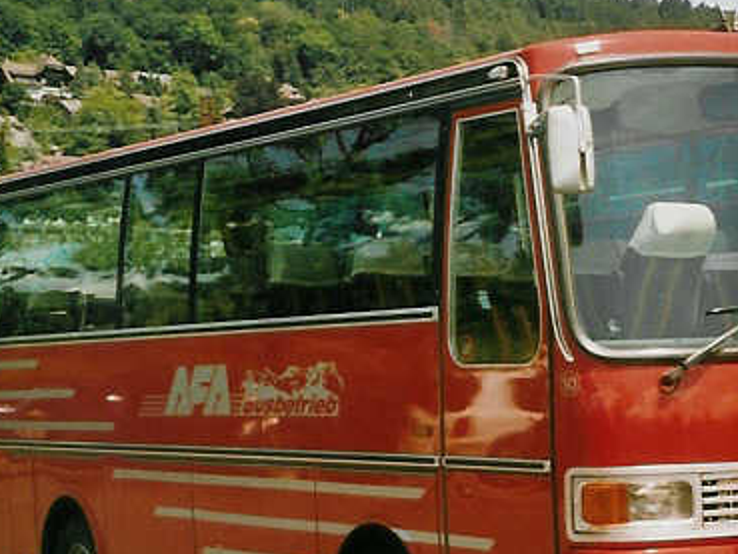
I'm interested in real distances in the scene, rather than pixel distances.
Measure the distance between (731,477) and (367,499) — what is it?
2212mm

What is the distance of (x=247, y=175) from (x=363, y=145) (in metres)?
1.32

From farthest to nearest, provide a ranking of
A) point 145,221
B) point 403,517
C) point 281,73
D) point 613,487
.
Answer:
1. point 281,73
2. point 145,221
3. point 403,517
4. point 613,487

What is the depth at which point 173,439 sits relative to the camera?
37.0 feet

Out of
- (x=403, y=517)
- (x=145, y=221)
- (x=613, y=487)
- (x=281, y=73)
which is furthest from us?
(x=281, y=73)

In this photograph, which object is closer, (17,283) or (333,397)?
(333,397)

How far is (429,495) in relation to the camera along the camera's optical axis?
344 inches

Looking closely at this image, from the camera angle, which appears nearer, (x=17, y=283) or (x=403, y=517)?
(x=403, y=517)

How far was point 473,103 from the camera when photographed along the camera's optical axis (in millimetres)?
8707

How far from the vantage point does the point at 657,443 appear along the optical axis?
7.59 m

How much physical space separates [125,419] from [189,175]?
1663mm

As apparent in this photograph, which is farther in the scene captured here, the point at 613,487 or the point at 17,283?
the point at 17,283

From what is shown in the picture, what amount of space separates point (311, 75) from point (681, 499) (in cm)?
4029

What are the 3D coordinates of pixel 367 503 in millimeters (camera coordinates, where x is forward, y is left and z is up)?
(9246, 7, -1151)

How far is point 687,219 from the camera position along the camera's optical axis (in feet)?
25.3

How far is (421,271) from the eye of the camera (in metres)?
8.95

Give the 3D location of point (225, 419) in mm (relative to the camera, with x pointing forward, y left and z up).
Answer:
(10689, 838, -831)

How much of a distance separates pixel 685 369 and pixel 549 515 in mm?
869

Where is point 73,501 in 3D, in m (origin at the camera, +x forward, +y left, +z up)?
(12.82, 2.05, -1.56)

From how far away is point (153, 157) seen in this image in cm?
1204

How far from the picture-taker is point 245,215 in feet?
35.2

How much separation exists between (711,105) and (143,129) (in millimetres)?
54499

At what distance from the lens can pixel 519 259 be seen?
8.16 metres
